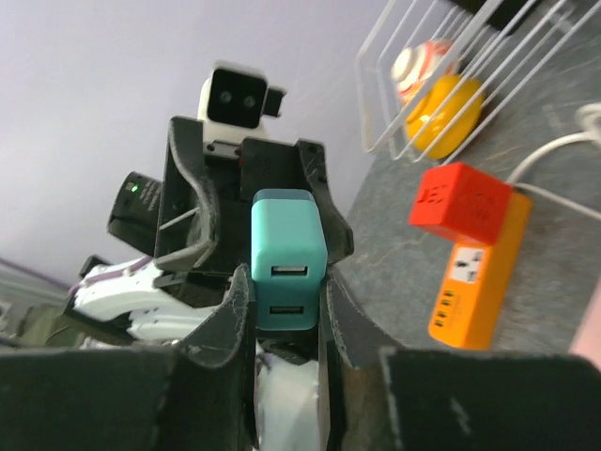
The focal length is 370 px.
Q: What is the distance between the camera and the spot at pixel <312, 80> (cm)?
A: About 71.0 cm from the camera.
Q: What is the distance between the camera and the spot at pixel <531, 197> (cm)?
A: About 35.1 cm from the camera.
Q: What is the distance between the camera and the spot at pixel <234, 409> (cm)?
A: About 7.5 cm from the camera.
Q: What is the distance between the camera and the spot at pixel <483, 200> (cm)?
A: About 32.2 cm from the camera.
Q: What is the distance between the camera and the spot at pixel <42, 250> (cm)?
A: About 74.4 cm from the camera.
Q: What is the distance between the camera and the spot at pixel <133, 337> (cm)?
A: About 52.9 cm from the camera.
